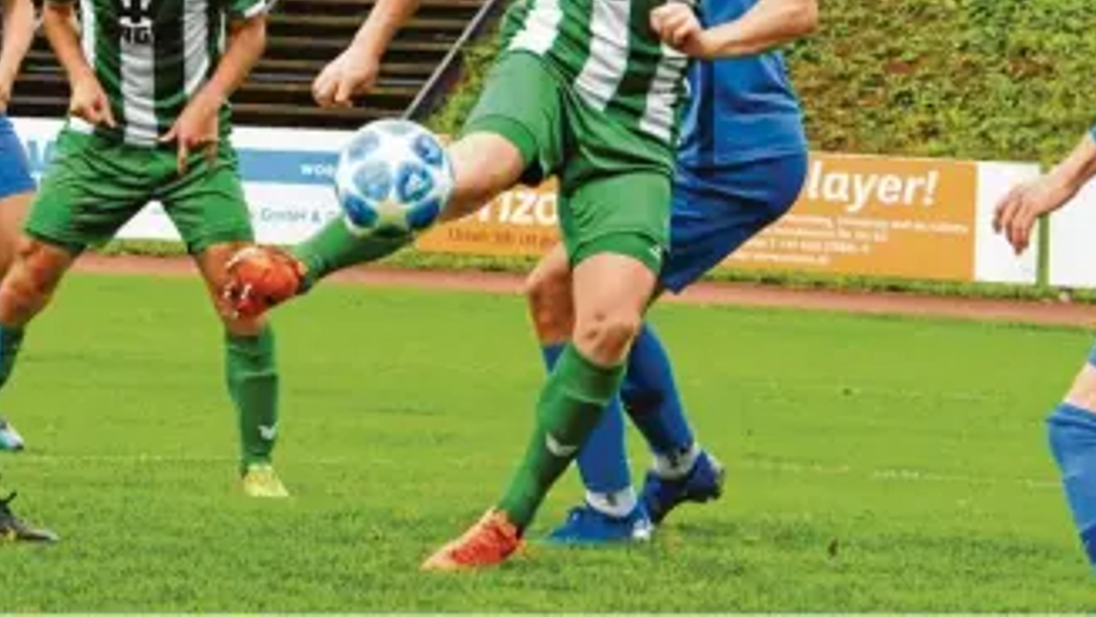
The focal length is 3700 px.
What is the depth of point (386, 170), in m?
9.398
